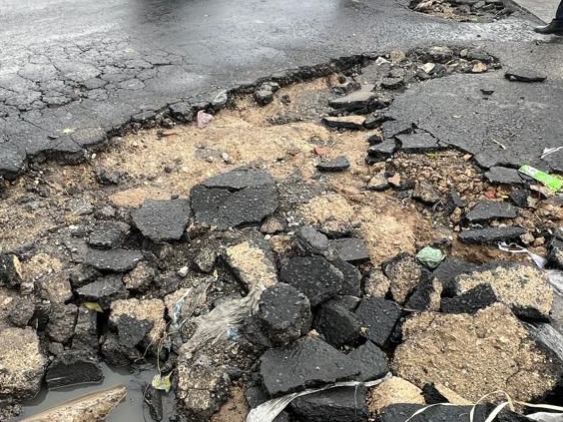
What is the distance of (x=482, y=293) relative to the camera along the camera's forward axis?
2704mm

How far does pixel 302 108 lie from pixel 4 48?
2.73 meters

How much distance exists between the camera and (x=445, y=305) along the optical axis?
2750mm

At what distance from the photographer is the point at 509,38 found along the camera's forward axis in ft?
20.2

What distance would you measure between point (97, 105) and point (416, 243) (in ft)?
7.94

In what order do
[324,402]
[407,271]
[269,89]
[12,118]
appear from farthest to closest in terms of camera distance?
[269,89] > [12,118] > [407,271] > [324,402]

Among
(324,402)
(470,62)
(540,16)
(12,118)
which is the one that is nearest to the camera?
(324,402)

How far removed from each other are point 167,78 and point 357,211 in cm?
219

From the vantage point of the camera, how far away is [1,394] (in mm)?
2293

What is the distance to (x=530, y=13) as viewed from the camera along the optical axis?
23.3 ft

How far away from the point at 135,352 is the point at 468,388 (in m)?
1.39

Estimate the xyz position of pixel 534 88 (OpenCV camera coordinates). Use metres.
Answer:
(1.90, -0.92, 4.81)

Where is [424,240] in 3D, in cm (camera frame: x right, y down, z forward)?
(74, 17, 320)

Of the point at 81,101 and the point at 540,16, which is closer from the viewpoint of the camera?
the point at 81,101

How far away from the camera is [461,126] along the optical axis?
4.11m

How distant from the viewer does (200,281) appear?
2.81 metres

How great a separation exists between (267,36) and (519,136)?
2.76 metres

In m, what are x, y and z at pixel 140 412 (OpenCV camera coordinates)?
(-0.60, 0.85, 2.39)

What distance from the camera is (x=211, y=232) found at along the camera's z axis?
3089 mm

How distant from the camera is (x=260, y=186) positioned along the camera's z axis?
3368 millimetres

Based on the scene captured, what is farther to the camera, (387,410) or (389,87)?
(389,87)

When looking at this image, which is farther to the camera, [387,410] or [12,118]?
[12,118]

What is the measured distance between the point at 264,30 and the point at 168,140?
2.57 m
